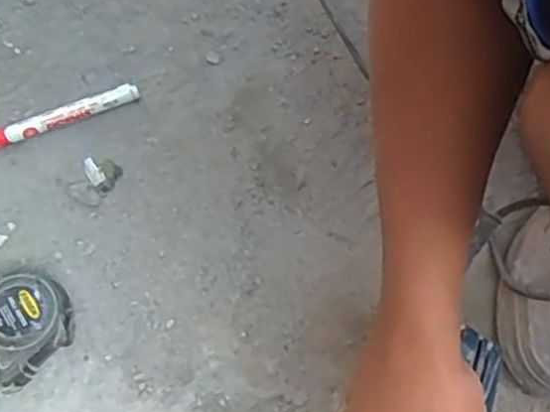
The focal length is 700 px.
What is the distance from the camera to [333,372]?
0.571 meters

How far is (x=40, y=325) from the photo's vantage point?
1.772 feet

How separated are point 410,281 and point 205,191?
0.284m

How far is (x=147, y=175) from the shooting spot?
0.631 meters

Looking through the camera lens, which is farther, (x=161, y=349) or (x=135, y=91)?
(x=135, y=91)

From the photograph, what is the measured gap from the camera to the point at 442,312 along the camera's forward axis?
14.78 inches

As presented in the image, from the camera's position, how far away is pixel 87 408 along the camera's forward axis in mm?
555

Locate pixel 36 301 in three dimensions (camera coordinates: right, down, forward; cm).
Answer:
(-18.6, 7.4, 54.7)

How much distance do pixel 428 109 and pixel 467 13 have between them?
0.048m

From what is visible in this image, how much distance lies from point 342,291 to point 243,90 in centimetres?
20.7

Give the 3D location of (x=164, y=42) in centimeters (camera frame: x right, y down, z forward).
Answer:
(-10.3, -15.2, 66.4)

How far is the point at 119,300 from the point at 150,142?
147 millimetres

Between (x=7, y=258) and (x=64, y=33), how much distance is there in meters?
0.216

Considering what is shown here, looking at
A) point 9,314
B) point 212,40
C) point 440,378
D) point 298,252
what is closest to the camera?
point 440,378

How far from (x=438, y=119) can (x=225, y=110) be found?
32.4 cm

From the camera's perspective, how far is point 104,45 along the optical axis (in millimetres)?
664

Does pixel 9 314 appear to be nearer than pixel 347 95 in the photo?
Yes

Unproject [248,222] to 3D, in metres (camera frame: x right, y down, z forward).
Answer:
(-0.023, 0.015, 0.608)

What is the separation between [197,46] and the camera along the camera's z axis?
2.182ft

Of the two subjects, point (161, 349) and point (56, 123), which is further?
point (56, 123)

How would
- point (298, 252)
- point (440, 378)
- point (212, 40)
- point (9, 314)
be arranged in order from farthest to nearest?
point (212, 40) > point (298, 252) > point (9, 314) > point (440, 378)

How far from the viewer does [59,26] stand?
0.661 metres

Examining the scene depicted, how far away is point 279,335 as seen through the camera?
57.9 cm
